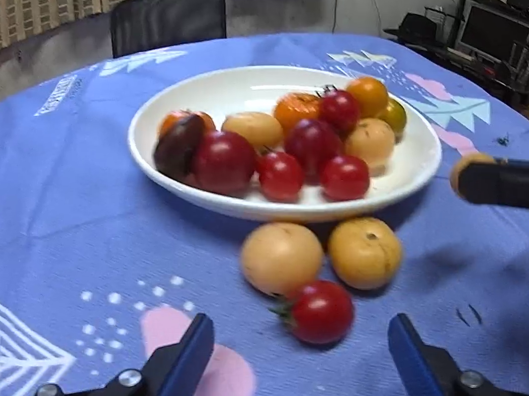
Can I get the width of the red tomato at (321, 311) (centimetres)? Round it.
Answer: 3 centimeters
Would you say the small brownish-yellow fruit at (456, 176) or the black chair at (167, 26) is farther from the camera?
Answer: the black chair
